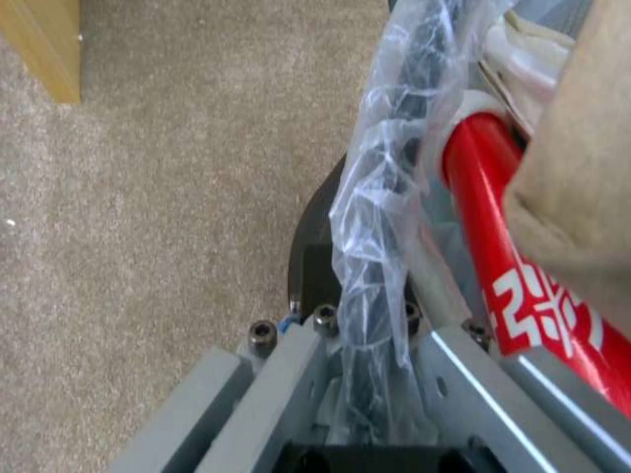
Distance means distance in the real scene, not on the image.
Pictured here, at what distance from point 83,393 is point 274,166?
0.290m

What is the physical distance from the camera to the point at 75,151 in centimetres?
38.0

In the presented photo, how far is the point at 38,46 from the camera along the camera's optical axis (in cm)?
32.1

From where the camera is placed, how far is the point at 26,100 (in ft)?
1.243

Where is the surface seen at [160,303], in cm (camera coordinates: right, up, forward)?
(-17.9, -5.8, 37.1)

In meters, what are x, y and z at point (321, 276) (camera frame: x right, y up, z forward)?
(0.003, -0.011, 0.122)

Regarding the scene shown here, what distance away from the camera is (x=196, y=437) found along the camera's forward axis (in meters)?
0.068

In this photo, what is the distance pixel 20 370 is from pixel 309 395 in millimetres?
397

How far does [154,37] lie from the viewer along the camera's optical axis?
426 millimetres

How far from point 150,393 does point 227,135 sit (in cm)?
24.9

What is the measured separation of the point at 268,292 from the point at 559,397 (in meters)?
0.346

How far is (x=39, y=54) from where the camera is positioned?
1.074ft

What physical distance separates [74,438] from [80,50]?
0.346 metres

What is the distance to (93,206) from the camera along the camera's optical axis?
37.4 cm

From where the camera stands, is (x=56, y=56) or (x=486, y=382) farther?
(x=56, y=56)

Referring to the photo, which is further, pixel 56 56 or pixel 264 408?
pixel 56 56

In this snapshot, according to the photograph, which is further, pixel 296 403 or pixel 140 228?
pixel 140 228

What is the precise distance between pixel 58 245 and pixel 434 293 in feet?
1.336

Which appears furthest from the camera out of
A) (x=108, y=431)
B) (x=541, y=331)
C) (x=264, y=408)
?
(x=108, y=431)

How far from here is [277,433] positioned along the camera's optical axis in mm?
68

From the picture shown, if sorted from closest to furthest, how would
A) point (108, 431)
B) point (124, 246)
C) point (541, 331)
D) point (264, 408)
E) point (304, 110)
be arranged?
point (264, 408) < point (541, 331) < point (108, 431) < point (124, 246) < point (304, 110)

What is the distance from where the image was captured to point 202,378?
7.8 cm

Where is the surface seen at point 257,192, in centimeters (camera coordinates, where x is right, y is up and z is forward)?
(-7.4, 4.4, 41.9)
